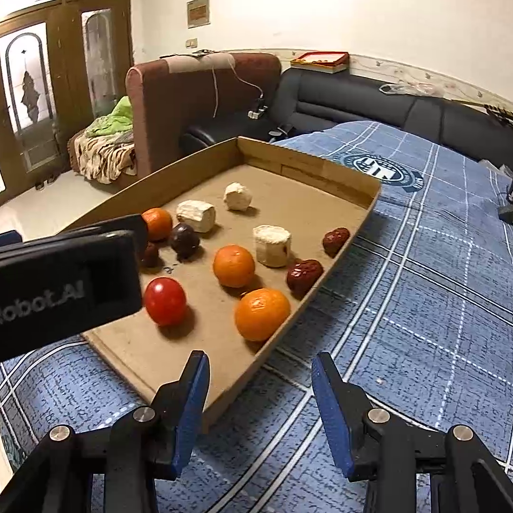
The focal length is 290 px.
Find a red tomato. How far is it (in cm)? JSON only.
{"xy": [163, 296], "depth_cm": 17.5}
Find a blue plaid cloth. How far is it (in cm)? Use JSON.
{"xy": [441, 314], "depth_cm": 20.6}
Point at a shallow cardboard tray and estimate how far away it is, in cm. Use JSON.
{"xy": [303, 193], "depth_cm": 32.3}
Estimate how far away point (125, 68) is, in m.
2.373
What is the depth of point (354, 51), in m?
1.220
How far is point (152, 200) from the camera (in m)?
0.288
